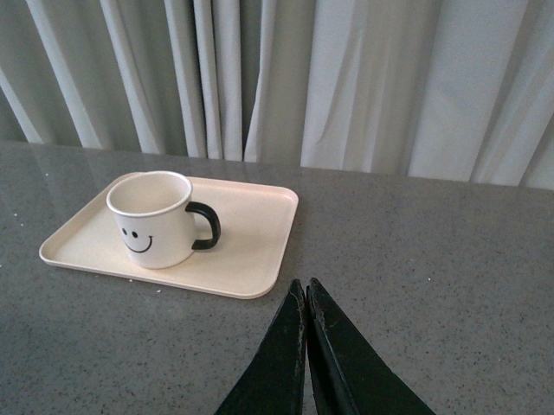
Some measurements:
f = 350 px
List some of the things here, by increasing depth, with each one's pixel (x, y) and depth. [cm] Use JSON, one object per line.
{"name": "white smiley mug", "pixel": [152, 211], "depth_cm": 45.4}
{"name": "white curtain", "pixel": [461, 90], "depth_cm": 48.8}
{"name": "beige tray", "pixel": [256, 220], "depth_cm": 50.1}

